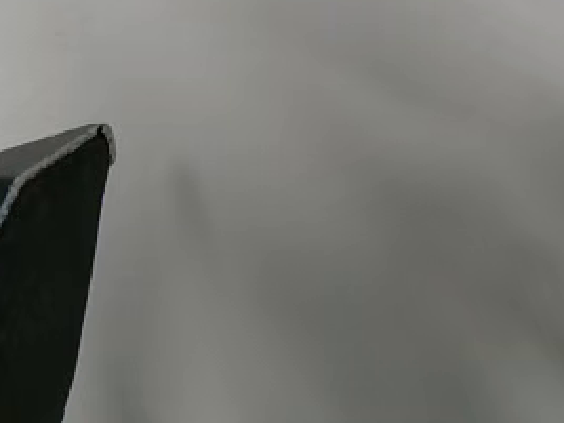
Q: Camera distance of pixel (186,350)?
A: 0.127 m.
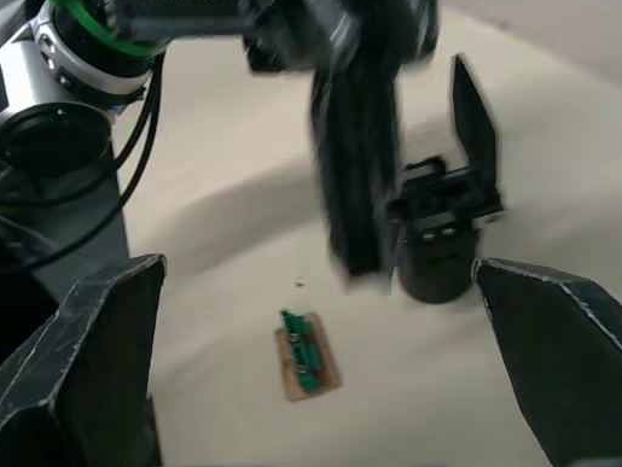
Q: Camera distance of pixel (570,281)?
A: 0.077 m.
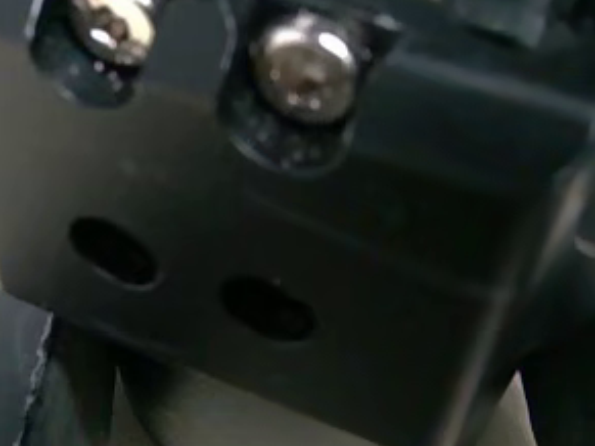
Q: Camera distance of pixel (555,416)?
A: 0.078 m.
